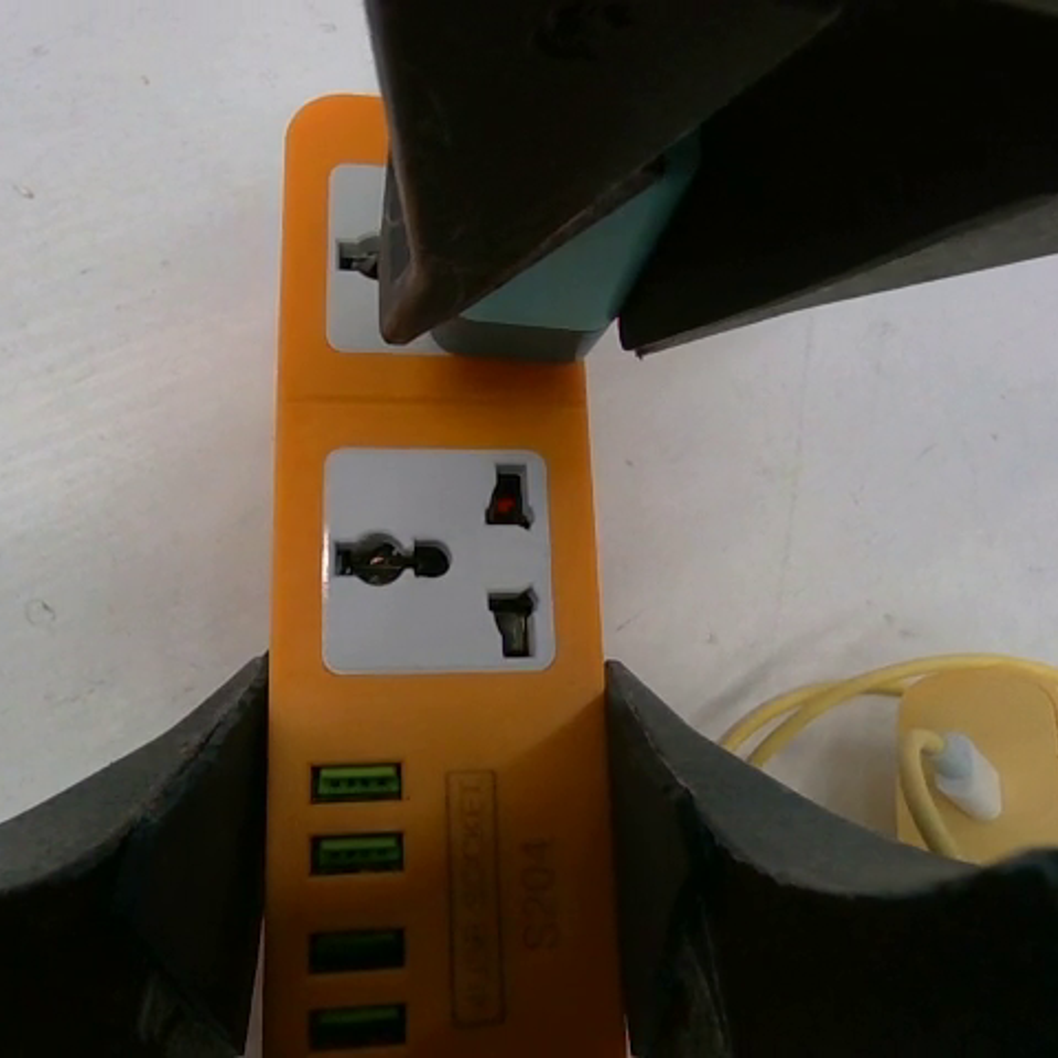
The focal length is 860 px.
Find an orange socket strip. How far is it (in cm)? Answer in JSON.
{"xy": [483, 942], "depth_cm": 11.4}
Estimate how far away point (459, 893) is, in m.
0.115
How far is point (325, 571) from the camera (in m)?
0.123
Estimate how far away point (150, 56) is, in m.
0.201
